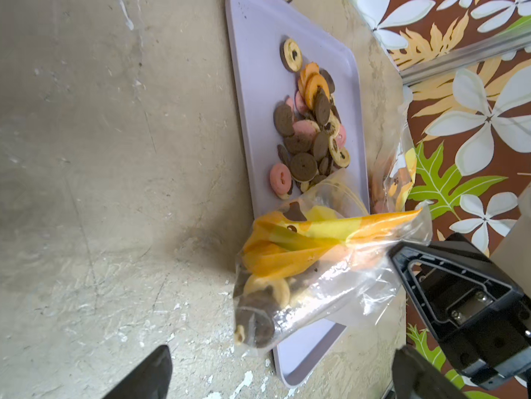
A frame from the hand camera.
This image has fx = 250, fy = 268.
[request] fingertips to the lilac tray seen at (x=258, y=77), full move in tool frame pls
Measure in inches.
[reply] Left by 1.0 inches; up by 3.7 inches; forward by 8.4 inches.
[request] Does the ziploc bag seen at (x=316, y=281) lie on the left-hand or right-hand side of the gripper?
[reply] Right.
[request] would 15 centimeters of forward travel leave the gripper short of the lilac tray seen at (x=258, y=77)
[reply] Yes.
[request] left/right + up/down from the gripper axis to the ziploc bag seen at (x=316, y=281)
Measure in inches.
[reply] Right by 0.8 inches; down by 0.8 inches.
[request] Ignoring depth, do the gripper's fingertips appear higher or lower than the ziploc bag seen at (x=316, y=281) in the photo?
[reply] Lower.
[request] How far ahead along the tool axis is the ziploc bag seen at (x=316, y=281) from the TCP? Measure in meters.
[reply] Approximately 0.069 meters.
